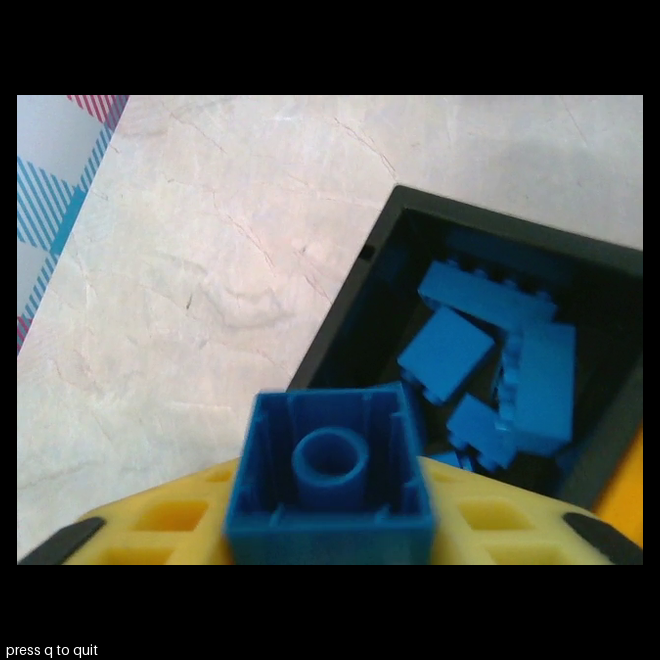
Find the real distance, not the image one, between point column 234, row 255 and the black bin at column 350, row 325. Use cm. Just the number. 17.4
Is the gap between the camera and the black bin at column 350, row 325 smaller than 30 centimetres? yes
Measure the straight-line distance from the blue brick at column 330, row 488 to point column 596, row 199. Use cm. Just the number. 22.5
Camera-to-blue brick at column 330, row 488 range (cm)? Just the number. 7.0
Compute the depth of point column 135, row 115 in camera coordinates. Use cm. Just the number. 42.6
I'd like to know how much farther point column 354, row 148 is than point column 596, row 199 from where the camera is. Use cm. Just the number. 7.8
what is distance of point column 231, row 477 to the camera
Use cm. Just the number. 7.8
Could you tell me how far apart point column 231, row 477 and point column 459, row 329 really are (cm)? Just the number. 14.6
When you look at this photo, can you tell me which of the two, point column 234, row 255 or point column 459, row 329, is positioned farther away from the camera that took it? point column 234, row 255
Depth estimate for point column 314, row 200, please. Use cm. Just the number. 29.2
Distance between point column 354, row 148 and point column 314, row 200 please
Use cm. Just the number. 4.8
